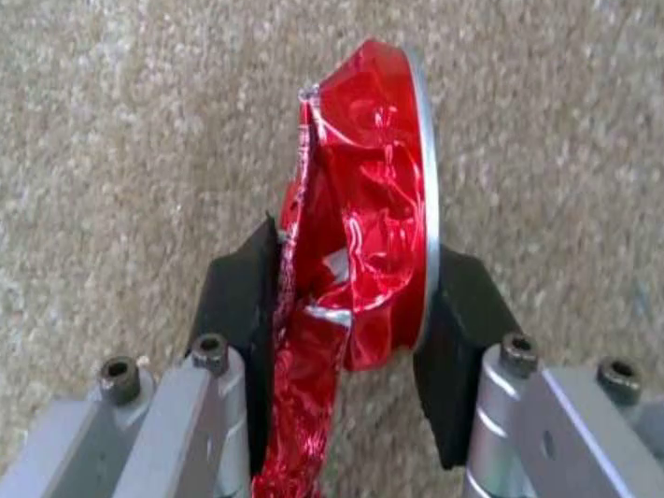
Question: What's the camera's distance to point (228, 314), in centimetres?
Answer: 9.2 cm

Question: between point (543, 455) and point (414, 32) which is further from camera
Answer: Point (414, 32)

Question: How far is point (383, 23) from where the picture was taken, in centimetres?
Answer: 15.2 cm

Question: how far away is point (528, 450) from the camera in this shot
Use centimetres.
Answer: 8.0 cm

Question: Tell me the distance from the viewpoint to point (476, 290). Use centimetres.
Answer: 10.2 cm

